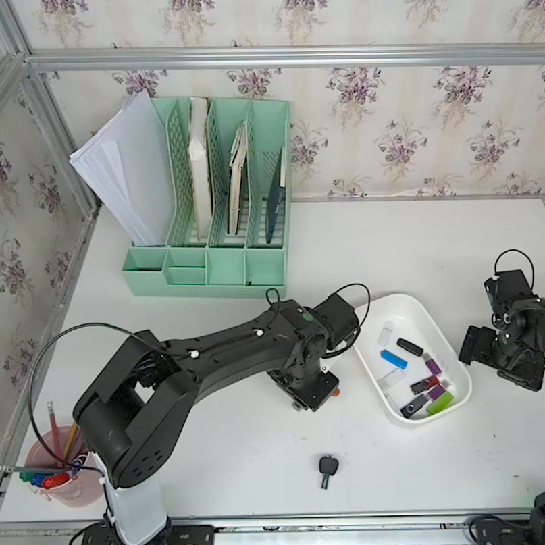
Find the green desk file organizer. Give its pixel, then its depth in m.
(230, 157), 1.008 m
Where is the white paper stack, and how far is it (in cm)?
(126, 162), 96.5 cm
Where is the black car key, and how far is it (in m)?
(327, 465), 0.795 m
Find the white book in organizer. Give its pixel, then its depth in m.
(198, 150), 0.941 m
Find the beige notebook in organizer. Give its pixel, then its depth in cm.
(237, 189), 104.3 cm
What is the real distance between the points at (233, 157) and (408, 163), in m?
0.449
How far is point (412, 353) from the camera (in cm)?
95.8
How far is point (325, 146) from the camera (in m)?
1.171
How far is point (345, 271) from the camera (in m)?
1.094
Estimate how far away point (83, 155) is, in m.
0.903
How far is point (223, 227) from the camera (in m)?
1.152
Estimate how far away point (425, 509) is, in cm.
79.9
